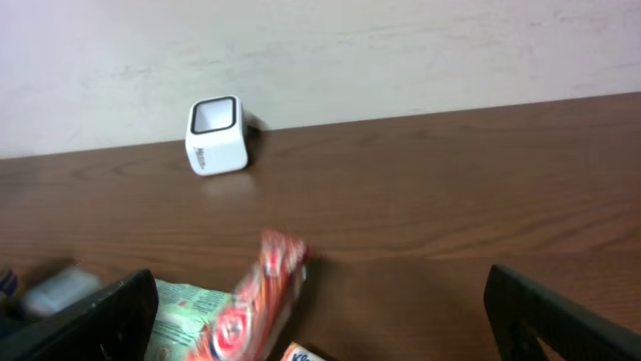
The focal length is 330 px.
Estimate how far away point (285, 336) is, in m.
0.259
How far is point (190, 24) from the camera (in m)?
0.536
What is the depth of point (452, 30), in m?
0.505
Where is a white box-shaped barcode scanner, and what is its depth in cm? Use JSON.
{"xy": [214, 139], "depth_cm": 47.3}
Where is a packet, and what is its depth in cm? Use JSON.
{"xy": [238, 336], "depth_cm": 22.6}
